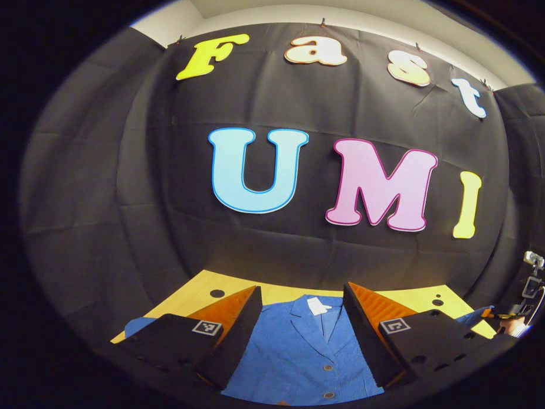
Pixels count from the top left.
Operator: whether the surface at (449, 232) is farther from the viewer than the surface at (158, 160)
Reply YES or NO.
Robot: NO.
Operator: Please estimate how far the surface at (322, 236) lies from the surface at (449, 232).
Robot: Approximately 0.492 meters.
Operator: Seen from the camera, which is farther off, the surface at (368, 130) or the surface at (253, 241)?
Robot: The surface at (253, 241).
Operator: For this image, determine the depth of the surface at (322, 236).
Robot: Approximately 0.603 meters.
